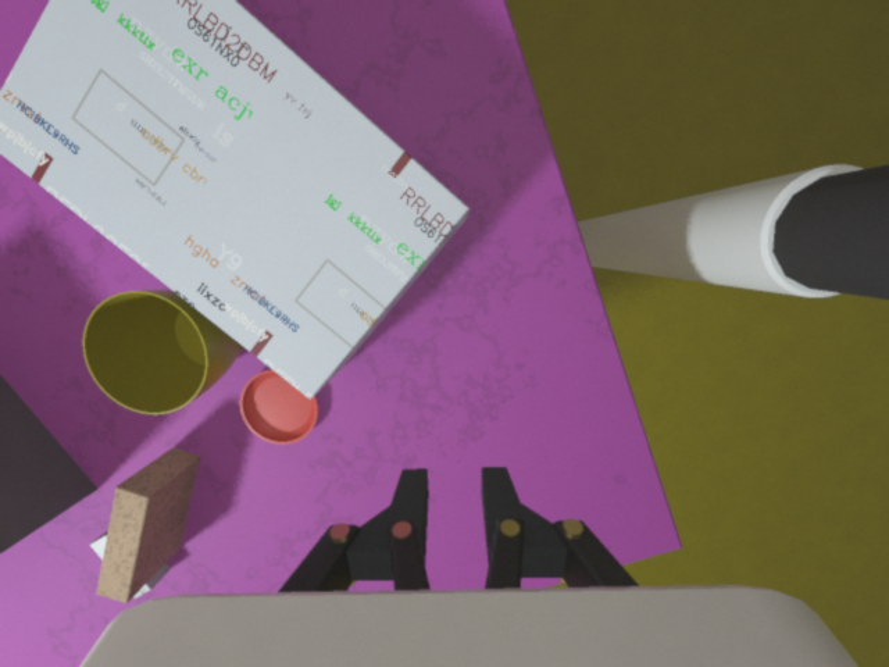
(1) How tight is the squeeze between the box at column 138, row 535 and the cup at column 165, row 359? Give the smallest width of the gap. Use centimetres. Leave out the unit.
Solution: 7
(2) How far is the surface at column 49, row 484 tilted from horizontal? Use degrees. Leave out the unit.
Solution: 90
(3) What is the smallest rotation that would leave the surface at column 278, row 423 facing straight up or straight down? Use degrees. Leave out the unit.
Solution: 1
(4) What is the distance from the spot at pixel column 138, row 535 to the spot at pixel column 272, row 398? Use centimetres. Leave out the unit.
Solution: 13
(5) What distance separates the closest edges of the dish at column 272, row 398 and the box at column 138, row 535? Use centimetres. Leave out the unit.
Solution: 6
